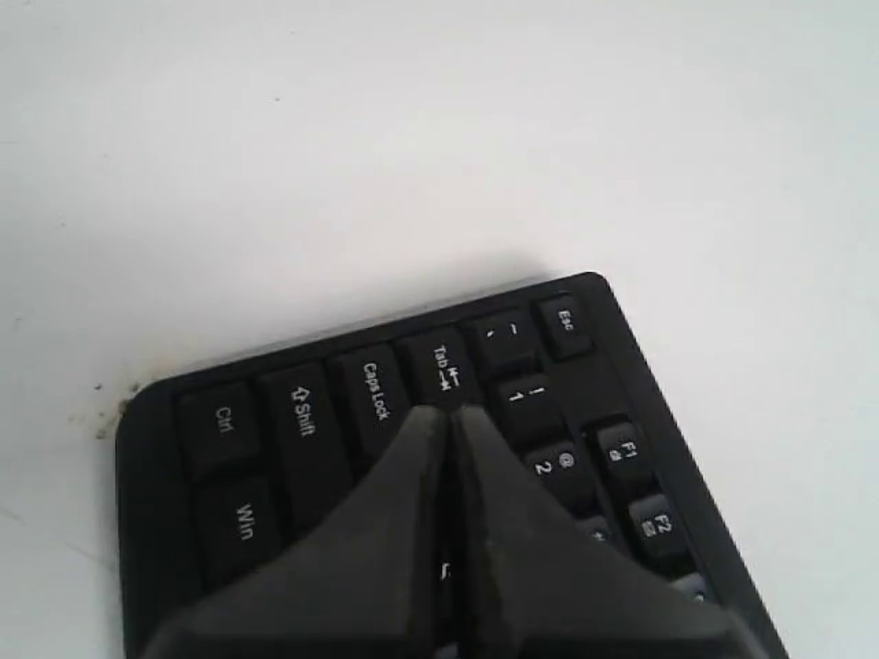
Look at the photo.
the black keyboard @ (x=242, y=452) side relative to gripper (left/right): left
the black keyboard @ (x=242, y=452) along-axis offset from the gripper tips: 0.040 m
